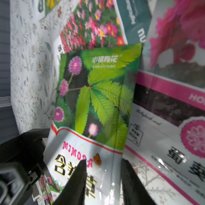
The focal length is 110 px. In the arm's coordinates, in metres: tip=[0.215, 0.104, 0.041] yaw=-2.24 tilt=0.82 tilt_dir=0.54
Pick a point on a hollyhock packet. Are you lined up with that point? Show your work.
Hollyhock packet: at (194, 124)
Spot straight below the gripper: (105, 166)
Error right in the image ~ 0.049 m
Error up in the image ~ 0.039 m
Image right, in the arm's axes = (cos(yaw), sin(yaw)) = (cos(-2.24), sin(-2.24)) = (-0.620, -0.784)
Image up, in the arm's axes = (-sin(yaw), cos(yaw)) = (0.784, -0.620)
Move = error right * image right + error up * image up = 0.049 * (-0.620, -0.784) + 0.039 * (0.784, -0.620) = (0.000, -0.063) m
Goal = tip + move = (0.215, 0.104) + (0.000, -0.063) = (0.215, 0.041) m
Distance to move = sqrt(0.000**2 + (-0.063)**2) = 0.063 m
Lined up (within 0.02 m)? 0.063 >= 0.02, so no
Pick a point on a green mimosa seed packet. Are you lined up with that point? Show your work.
Green mimosa seed packet: at (98, 92)
Spot straight below the gripper: (105, 166)
Error right in the image ~ -0.018 m
Error up in the image ~ 0.055 m
Image right, in the arm's axes = (cos(yaw), sin(yaw)) = (cos(-2.24), sin(-2.24)) = (-0.620, -0.784)
Image up, in the arm's axes = (-sin(yaw), cos(yaw)) = (0.784, -0.620)
Move = error right * image right + error up * image up = -0.018 * (-0.620, -0.784) + 0.055 * (0.784, -0.620) = (0.054, -0.020) m
Goal = tip + move = (0.215, 0.104) + (0.054, -0.020) = (0.269, 0.084) m
Distance to move = sqrt(0.054**2 + (-0.020)**2) = 0.058 m
Lined up (within 0.02 m)? 0.058 >= 0.02, so no
